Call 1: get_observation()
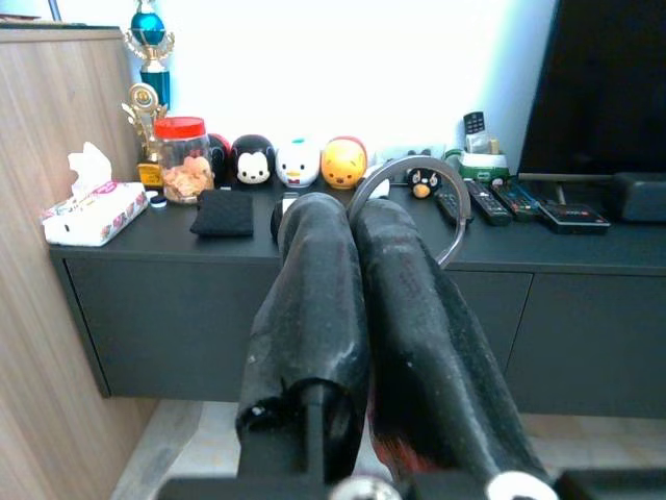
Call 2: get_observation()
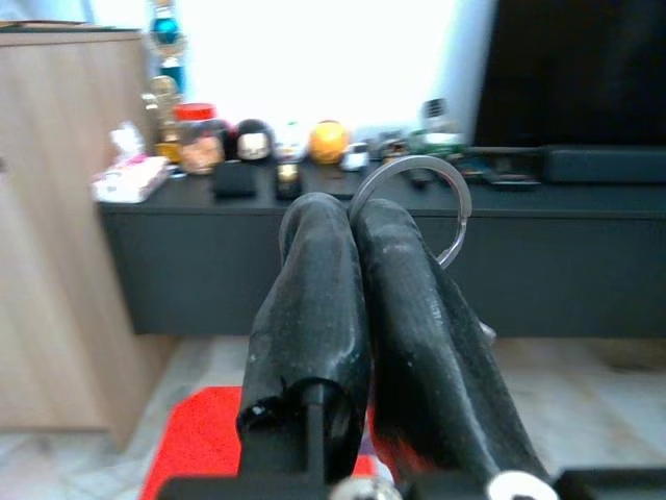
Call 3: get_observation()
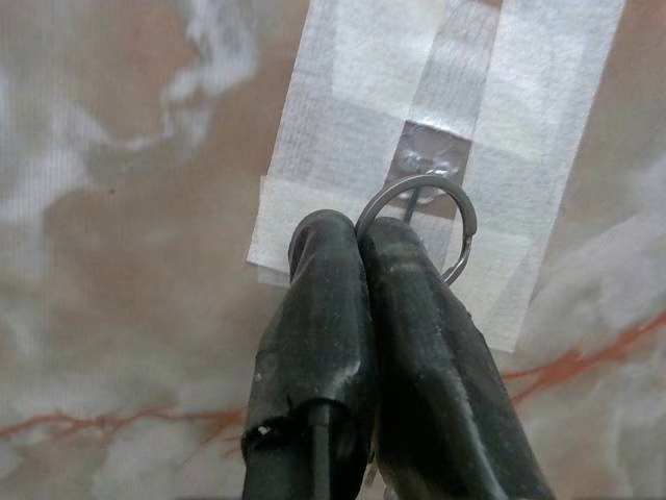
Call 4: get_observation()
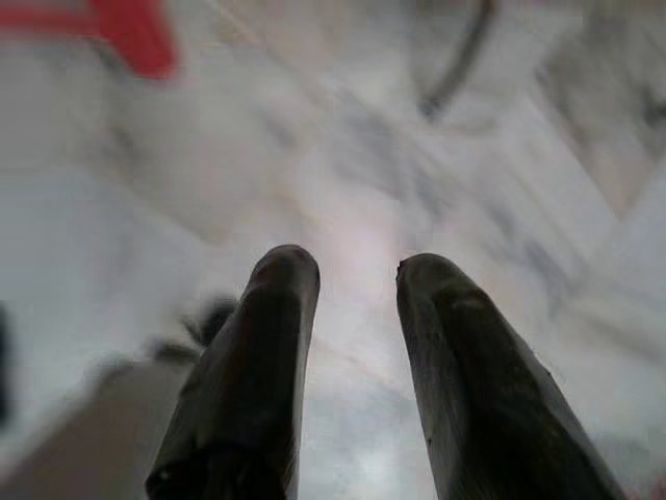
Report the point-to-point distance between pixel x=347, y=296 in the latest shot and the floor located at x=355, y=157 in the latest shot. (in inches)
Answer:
About 8.8 in apart.
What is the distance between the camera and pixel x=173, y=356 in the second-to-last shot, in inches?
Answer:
Depth: 5.6 in.
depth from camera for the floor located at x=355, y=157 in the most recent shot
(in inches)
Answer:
26.6 in.
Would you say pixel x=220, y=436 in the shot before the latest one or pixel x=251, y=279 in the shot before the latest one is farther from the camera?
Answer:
That would be pixel x=220, y=436 in the shot before the latest one.
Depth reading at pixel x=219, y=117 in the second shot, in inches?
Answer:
Approximately 46.6 in.
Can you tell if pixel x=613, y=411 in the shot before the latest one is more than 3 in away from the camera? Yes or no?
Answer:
yes
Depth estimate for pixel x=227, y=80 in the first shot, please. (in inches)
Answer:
About 37.4 in from the camera.
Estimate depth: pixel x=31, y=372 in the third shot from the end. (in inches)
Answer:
That's 34.0 in.
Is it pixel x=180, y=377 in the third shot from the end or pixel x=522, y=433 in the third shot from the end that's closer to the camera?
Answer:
Pretty sure it's pixel x=522, y=433 in the third shot from the end.
